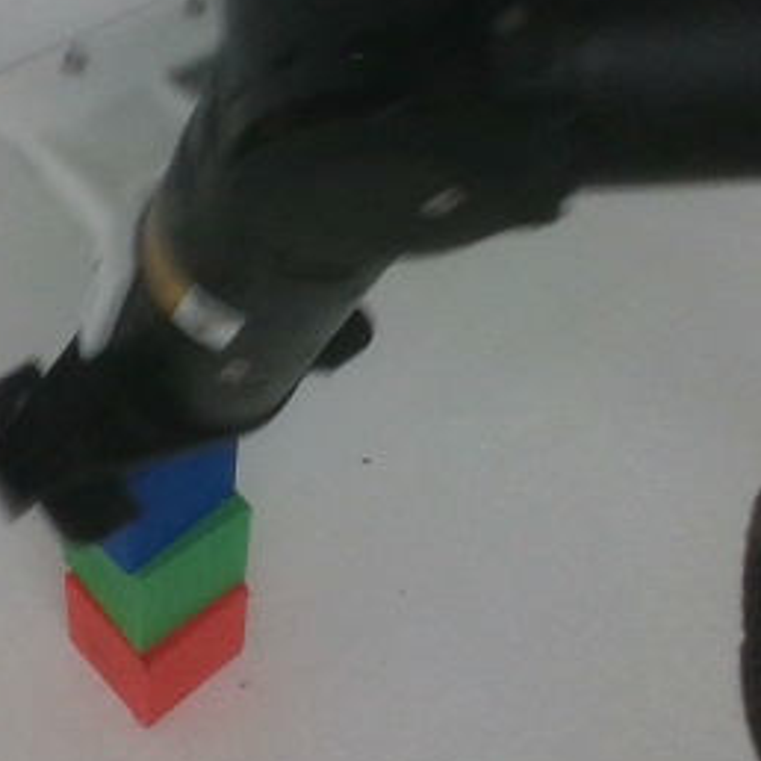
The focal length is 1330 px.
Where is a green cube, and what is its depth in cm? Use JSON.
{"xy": [157, 597], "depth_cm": 46.1}
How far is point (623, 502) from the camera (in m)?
0.616
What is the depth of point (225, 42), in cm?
25.1
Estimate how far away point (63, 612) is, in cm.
56.5
